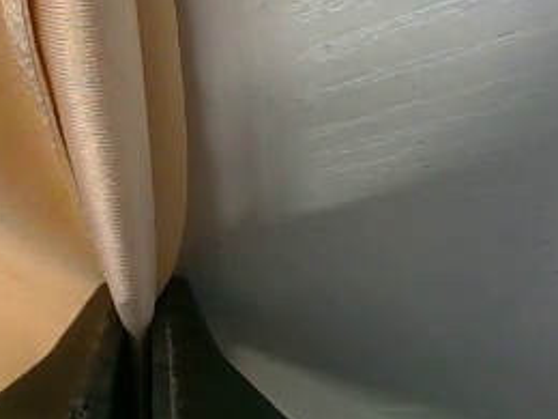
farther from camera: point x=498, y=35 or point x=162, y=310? point x=162, y=310
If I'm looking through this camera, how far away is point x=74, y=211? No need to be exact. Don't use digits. one hundred thirty-eight millimetres
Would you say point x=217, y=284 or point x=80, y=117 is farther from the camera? point x=217, y=284
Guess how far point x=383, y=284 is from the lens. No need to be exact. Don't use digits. one hundred twenty-five millimetres
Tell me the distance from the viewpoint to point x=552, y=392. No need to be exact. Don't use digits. one hundred twenty-one millimetres
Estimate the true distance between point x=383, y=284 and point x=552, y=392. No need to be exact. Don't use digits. twenty-seven millimetres
